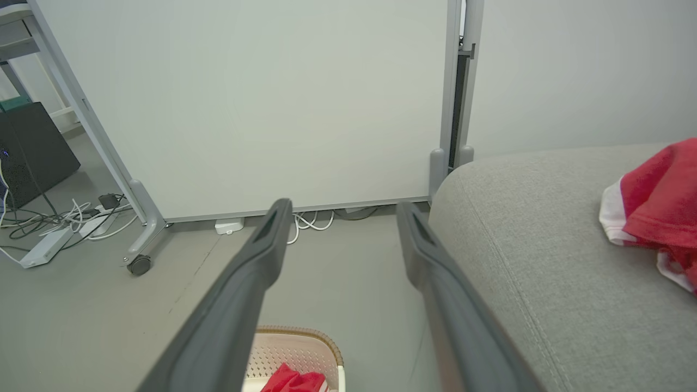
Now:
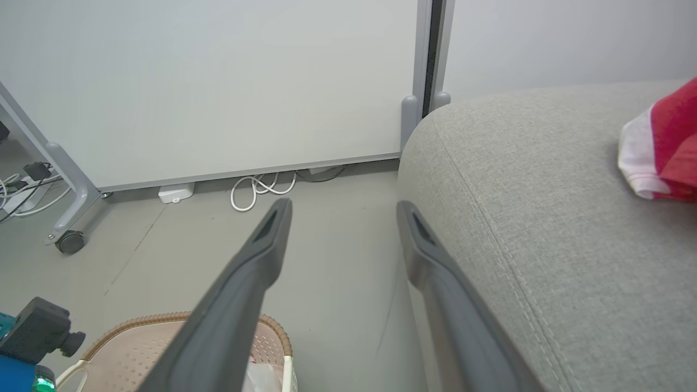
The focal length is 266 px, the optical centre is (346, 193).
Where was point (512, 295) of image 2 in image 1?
[519, 311]
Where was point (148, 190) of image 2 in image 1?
[205, 222]
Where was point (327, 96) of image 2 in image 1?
[366, 148]
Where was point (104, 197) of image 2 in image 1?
[167, 226]
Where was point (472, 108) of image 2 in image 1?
[491, 168]
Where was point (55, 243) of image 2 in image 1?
[128, 265]
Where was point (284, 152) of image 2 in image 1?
[326, 194]
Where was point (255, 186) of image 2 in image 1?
[297, 222]
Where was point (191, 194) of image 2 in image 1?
[242, 227]
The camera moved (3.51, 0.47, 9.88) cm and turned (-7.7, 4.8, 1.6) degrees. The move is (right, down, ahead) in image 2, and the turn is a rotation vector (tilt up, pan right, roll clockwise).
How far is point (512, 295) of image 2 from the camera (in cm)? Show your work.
In image 1: (519, 311)
Lens distortion: small
Without the rotation = (519, 311) rotated by (7.7, -4.8, -1.6) degrees = (484, 262)
Disparity in y = 262 − 295 = -33 px
Pixels from centre = 262 − 193 = 69 px
Depth = (focal length × move down − pixels from centre × move ahead) ÷ disparity = (266 × 0.47 − 69 × 9.88) ÷ (-33) = (125.02 − 681.72) ÷ (-33) = -556.7 ÷ (-33) = 16.9 cm
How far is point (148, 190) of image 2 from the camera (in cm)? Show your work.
In image 1: (205, 222)
Lens distortion: small
Without the rotation = (205, 222) rotated by (7.7, -4.8, -1.6) degrees = (177, 191)
Disparity in x = 177 − 148 = 29 px
Pixels from centre = 177 − 346 = -169 px
Depth = (focal length × move right − pixels from centre × move ahead) ÷ disparity = (266 × 3.51 − (-169) × 9.88) ÷ 29 = (933.66 − (-1669.72)) ÷ 29 = 2603.38 ÷ 29 = 89.8 cm
